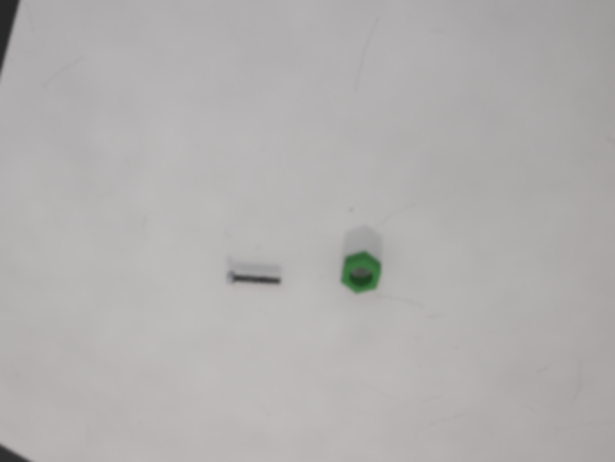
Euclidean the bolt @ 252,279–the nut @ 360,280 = 5 cm
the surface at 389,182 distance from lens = 20 cm
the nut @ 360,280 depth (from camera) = 22 cm
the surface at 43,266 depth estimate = 23 cm
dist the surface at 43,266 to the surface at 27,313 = 4 cm
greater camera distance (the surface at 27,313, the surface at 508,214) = the surface at 27,313
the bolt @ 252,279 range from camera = 22 cm
